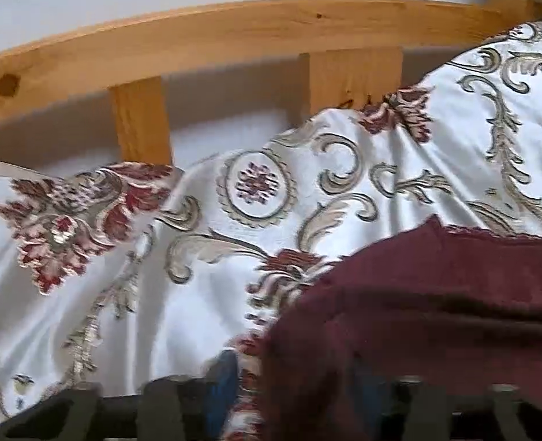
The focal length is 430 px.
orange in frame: no
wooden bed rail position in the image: (231, 26)
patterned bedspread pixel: (58, 263)
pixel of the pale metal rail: not visible
